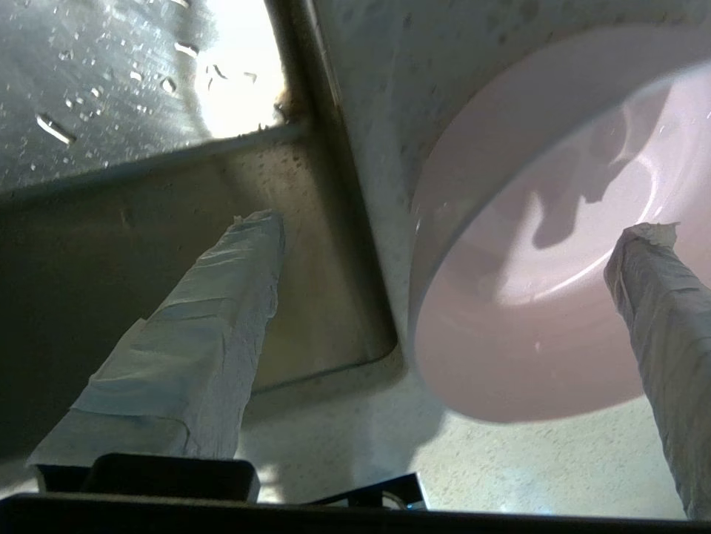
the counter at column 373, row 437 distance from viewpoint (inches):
9.5
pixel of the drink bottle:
no drink bottle in this image
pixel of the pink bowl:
column 594, row 245
